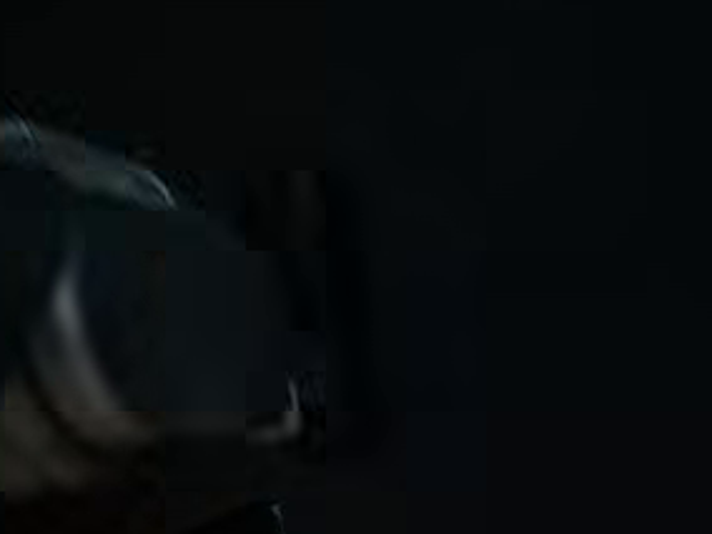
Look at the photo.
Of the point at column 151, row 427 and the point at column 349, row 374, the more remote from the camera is the point at column 349, row 374.
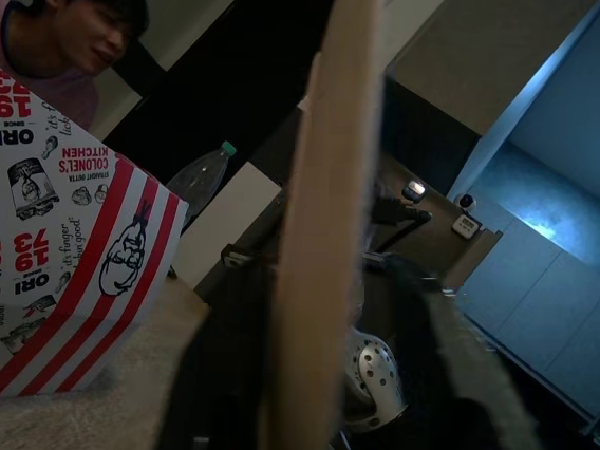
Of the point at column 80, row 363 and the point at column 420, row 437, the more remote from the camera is the point at column 80, row 363.
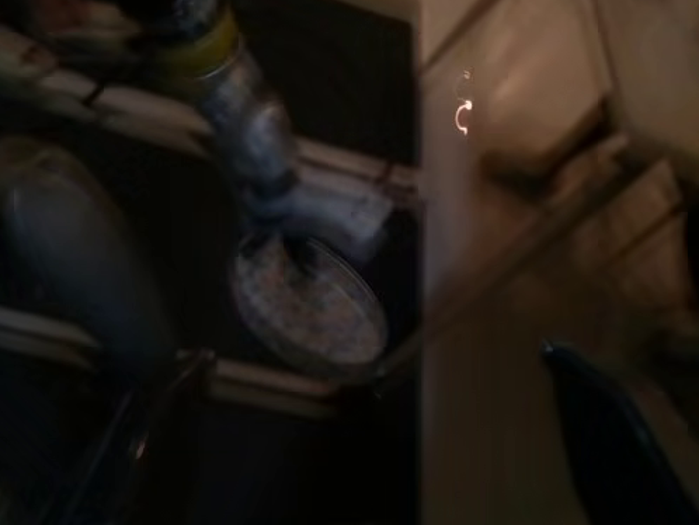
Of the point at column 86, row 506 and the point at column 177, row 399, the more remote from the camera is the point at column 177, row 399.
